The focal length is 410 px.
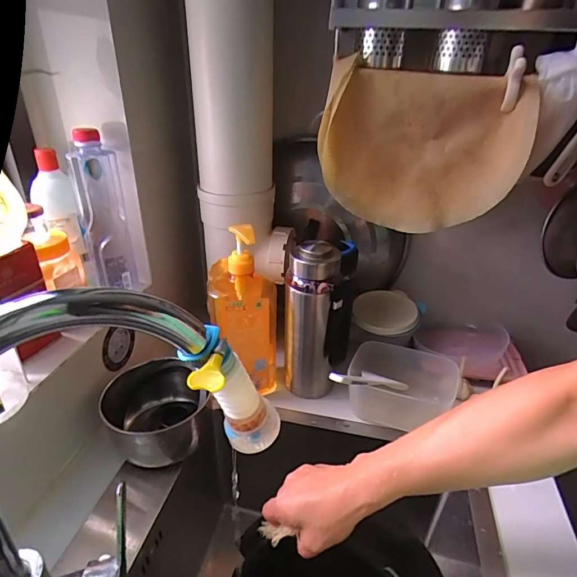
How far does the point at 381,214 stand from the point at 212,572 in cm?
58.0

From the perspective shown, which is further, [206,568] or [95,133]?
[206,568]

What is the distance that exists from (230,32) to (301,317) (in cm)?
37.2

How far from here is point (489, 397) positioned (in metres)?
0.356

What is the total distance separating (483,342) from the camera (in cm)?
71.5

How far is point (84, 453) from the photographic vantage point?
0.509m

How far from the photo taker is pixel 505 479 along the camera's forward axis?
0.338m

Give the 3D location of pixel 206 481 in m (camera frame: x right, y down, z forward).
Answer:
(-0.131, 0.309, 0.660)

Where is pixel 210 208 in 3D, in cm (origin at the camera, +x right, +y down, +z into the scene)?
(-11.5, -11.7, 60.2)

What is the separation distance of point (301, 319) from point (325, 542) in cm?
27.1

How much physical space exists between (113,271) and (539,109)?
1.906 feet

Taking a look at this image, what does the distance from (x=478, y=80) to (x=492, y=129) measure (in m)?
0.062

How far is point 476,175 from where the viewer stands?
53.7cm

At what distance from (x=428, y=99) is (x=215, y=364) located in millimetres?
420

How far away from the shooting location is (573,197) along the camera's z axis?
557mm

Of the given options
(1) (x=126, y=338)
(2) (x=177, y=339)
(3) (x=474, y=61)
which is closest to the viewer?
(2) (x=177, y=339)

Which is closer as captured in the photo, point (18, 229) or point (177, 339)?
point (177, 339)

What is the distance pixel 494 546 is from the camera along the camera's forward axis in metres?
0.449

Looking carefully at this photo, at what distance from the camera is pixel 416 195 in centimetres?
56.4

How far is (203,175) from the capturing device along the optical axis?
591mm

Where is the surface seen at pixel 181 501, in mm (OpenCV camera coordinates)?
(-166, 333, 642)

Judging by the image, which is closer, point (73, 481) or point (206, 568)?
point (73, 481)

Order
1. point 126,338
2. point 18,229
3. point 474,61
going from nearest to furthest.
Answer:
1. point 18,229
2. point 474,61
3. point 126,338
